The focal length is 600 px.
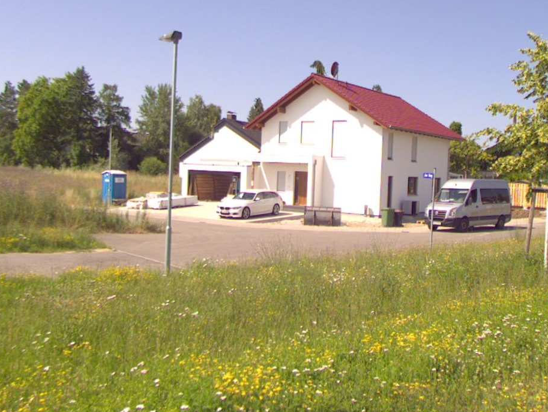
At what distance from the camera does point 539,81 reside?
10503 millimetres

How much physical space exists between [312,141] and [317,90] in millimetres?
3014

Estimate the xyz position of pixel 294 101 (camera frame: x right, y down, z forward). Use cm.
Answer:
(136, -642, 3781)

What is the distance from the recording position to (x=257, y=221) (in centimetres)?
3159

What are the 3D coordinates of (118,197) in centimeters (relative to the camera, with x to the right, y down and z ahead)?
(-1026, -57, 3983)

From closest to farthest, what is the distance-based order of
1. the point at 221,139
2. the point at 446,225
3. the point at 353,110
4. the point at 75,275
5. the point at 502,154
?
1. the point at 502,154
2. the point at 75,275
3. the point at 446,225
4. the point at 353,110
5. the point at 221,139

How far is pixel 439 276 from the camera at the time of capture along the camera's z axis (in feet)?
35.0

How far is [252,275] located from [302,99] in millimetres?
27859

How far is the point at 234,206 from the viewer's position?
105 feet

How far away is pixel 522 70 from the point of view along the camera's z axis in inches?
427

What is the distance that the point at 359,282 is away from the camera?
9.33 meters

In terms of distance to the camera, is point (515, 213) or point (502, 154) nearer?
point (502, 154)

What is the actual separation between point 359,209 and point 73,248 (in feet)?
70.1

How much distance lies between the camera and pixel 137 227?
23.6m

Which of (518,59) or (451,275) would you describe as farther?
(518,59)

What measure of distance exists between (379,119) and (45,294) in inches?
1031

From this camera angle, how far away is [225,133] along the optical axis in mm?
73699

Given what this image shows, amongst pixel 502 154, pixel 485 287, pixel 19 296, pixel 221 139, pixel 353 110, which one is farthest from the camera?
pixel 221 139

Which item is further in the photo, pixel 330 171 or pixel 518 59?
pixel 330 171

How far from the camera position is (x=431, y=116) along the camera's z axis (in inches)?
1683

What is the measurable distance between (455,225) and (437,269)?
1821 centimetres

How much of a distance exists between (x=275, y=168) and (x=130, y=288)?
28278mm

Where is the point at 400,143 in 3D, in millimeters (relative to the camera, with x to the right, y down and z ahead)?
(7703, -3664, 35840)
